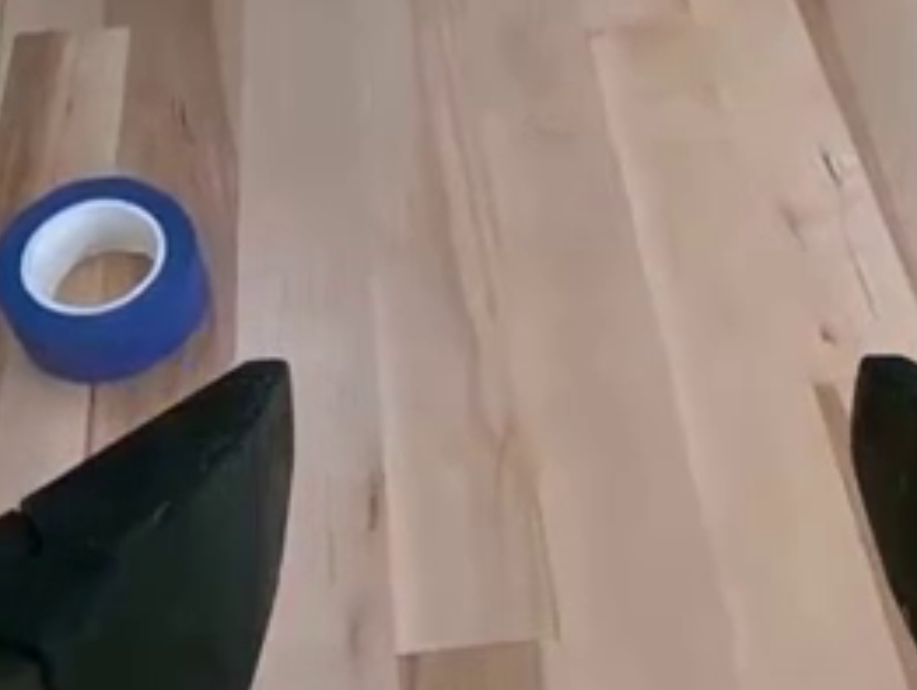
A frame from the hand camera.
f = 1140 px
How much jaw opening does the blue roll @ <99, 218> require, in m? 0.062 m
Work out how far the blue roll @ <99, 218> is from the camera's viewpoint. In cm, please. 36.5 cm
